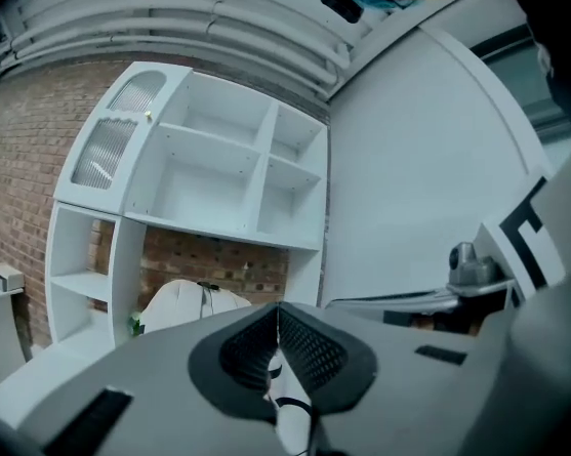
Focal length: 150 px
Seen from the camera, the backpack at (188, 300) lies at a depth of 0.348 meters.
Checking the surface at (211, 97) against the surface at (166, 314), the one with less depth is the surface at (166, 314).
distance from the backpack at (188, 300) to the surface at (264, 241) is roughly 0.292 meters
